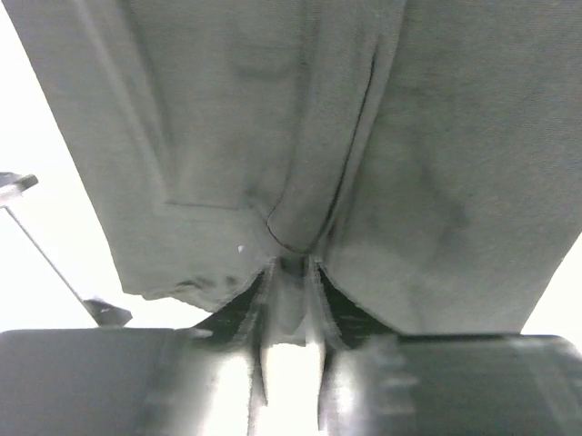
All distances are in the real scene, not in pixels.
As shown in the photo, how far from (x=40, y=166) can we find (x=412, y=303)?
0.269 meters

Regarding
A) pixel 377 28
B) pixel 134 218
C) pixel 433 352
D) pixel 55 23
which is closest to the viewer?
pixel 433 352

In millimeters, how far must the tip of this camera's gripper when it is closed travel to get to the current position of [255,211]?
49

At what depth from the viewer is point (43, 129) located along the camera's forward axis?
0.753 ft

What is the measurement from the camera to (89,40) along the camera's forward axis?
0.159 meters

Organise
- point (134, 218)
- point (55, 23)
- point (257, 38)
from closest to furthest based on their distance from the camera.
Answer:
point (257, 38) → point (55, 23) → point (134, 218)

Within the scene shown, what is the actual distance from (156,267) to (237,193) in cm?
10.9

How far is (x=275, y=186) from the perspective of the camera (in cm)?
17.3

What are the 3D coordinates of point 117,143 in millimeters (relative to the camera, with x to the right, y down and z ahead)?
(-97, -42, 193)

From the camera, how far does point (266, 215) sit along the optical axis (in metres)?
0.184

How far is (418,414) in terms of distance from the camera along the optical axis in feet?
0.096

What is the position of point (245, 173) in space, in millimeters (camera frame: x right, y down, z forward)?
(-25, -23, 175)

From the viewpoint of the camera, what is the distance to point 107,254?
0.957 ft

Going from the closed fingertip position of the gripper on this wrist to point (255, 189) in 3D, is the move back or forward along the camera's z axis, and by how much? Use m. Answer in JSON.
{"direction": "forward", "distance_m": 0.030}

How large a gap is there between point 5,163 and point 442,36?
318mm

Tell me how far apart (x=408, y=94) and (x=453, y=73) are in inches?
0.60

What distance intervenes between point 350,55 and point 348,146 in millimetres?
34

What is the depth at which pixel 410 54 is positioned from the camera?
0.381 feet

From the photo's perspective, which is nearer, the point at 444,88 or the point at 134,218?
the point at 444,88

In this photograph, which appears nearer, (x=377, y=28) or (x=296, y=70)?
(x=377, y=28)

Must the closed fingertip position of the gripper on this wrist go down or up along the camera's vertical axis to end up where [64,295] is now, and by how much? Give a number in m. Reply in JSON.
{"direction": "down", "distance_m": 0.047}

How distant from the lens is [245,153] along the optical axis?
168 mm

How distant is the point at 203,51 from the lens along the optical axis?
145mm

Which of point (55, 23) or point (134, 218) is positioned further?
point (134, 218)

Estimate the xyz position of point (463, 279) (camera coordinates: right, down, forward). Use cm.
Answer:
(7.5, 2.7, 15.9)

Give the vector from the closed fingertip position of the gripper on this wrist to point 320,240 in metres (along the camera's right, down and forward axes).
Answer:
(0.014, -0.008, 0.024)

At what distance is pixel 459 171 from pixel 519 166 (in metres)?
0.020
